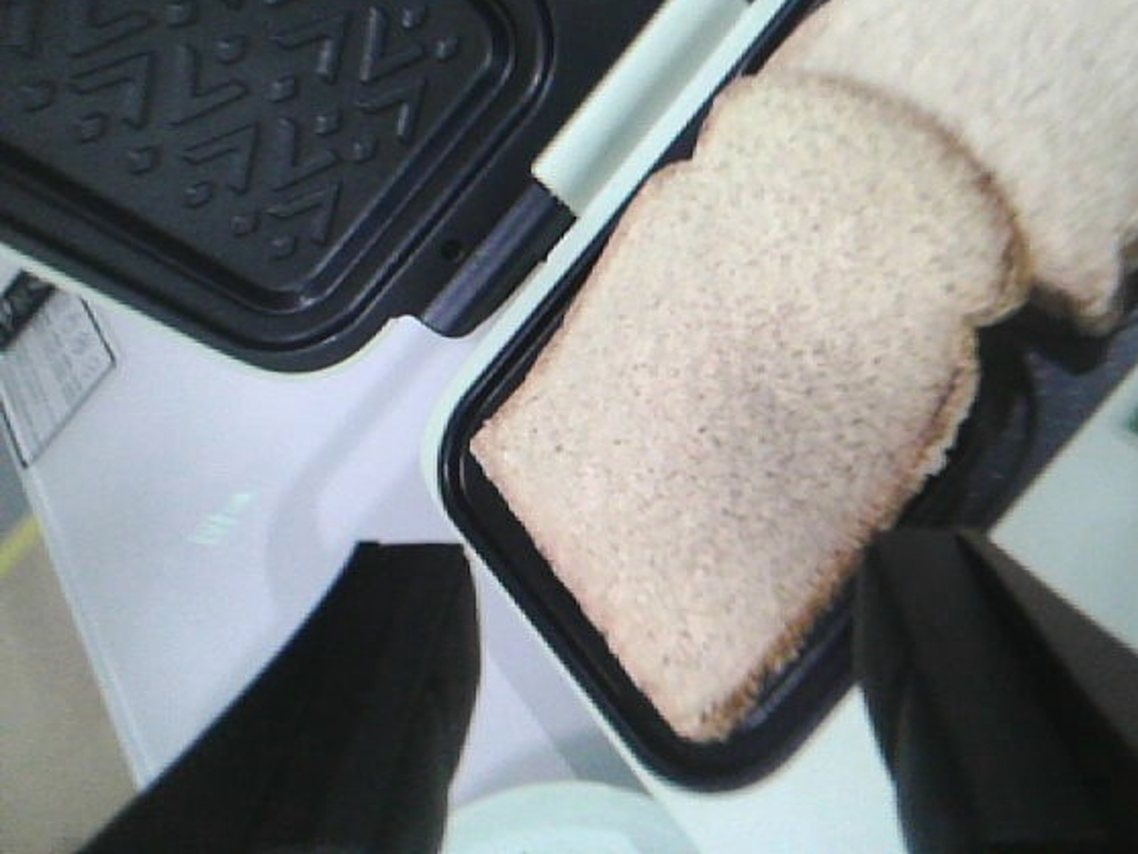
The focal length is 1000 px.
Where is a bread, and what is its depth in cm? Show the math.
Pixel: (750, 385)
Opposite edges: (578, 601), (941, 132)
Span in the image = √((941 − 578)² + (601 − 132)²) = 593 px
True span ≈ 13.8 cm
Distance from the camera = focal length × true span / span in the image = 1000 × 13.8 / 593 = 23.3 cm
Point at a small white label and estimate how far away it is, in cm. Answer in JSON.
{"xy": [56, 362], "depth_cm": 50.6}
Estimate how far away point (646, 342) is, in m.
0.25
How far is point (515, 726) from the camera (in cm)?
31.3
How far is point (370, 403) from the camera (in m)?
0.39
